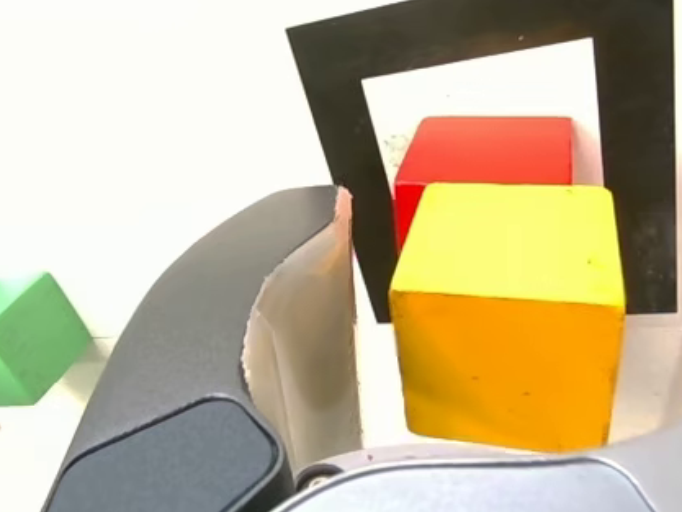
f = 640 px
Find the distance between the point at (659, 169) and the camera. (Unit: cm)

~17.0 centimeters

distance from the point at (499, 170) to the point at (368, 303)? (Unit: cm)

~8.9 centimeters

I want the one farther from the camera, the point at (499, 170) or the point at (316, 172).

The point at (316, 172)

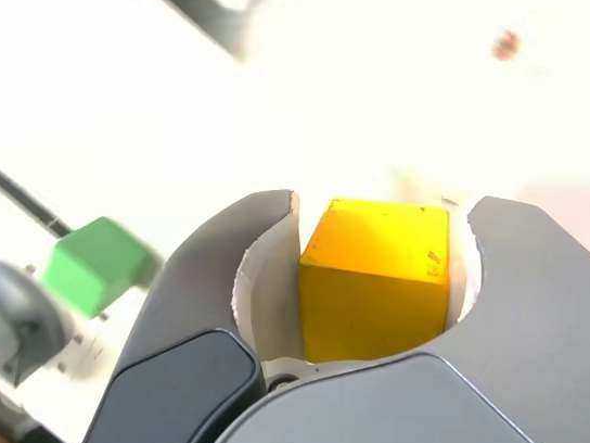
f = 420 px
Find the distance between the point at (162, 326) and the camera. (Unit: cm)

~7.4 centimeters

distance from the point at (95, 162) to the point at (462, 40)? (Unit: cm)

~20.9 centimeters

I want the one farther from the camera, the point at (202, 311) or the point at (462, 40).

The point at (462, 40)

